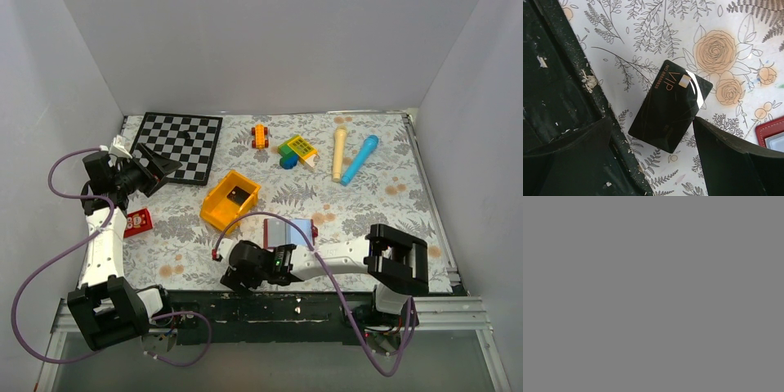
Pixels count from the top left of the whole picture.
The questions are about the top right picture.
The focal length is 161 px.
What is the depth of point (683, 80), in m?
0.155
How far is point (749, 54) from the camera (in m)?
0.151
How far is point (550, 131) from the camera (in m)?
0.168
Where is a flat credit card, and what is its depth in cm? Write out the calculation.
Pixel: (671, 106)
Endpoints: (651, 144), (689, 71)
Size in the image = √((689 − 651)² + (144 − 71)²) = 82 px
Actual size ≈ 8.5 cm
Depth = focal length × actual size ÷ size in the image = 161 × 8.5 ÷ 82 = 16.7 cm
